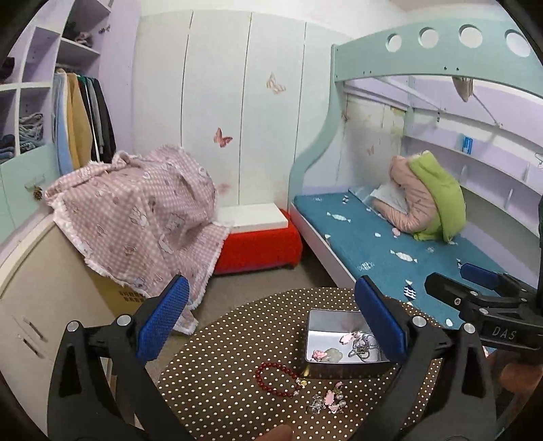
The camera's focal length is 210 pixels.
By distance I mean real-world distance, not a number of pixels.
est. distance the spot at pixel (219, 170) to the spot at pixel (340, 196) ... 96 cm
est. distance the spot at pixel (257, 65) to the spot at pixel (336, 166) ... 97 cm
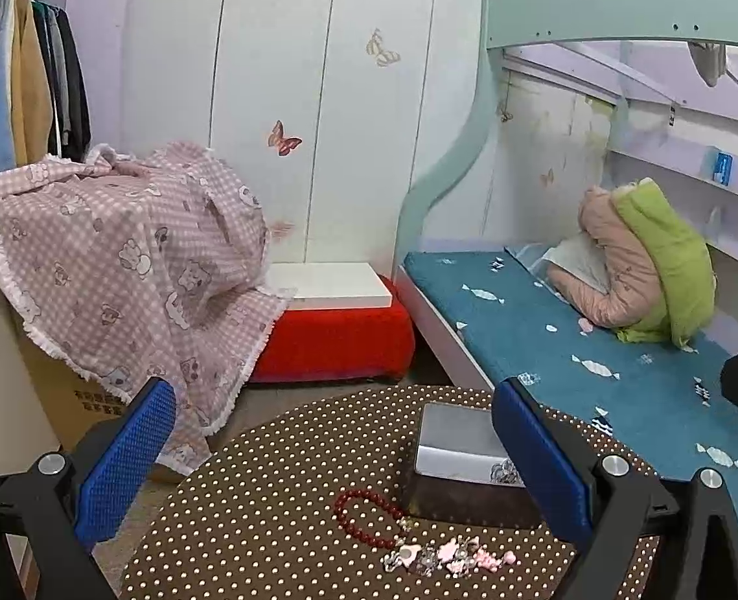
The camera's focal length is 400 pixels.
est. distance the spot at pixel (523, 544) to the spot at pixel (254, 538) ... 24 cm
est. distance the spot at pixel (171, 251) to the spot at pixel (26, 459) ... 73 cm
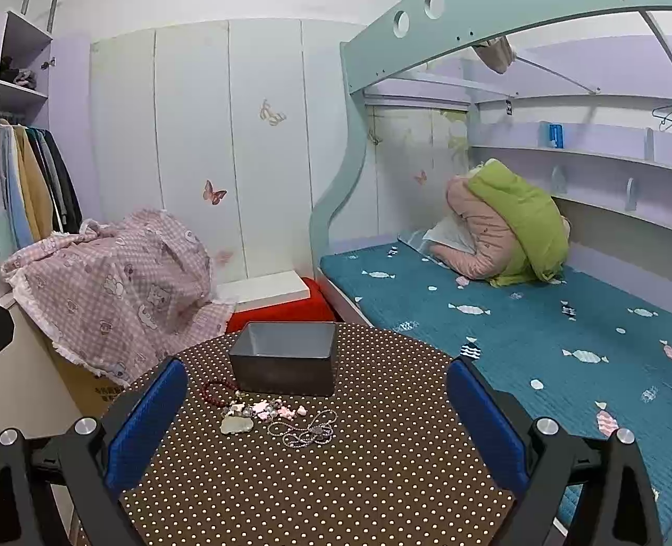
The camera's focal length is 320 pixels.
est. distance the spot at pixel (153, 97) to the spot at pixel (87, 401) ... 144 cm
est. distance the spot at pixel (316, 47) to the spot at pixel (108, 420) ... 187 cm
